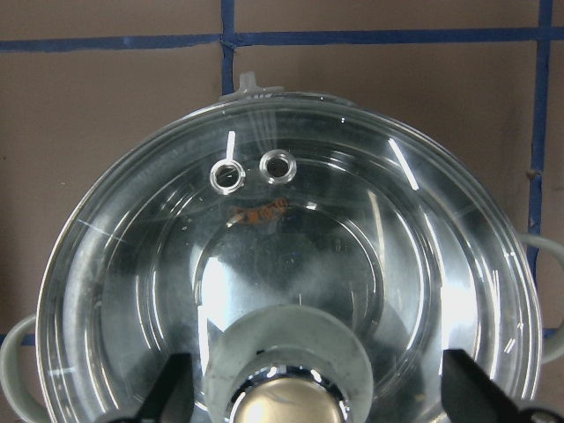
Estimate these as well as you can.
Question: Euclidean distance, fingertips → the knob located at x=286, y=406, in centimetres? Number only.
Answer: 2.6

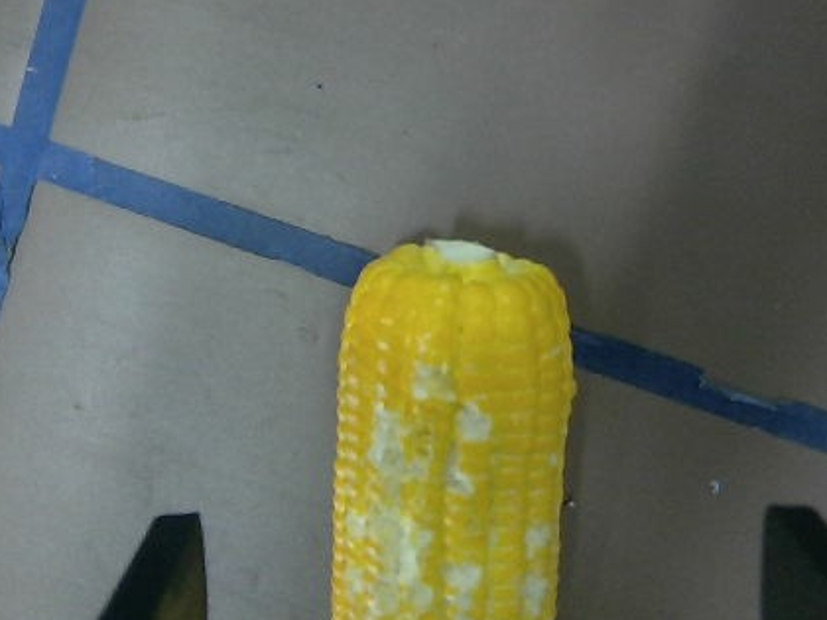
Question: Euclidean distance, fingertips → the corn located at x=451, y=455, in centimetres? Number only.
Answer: 2.2

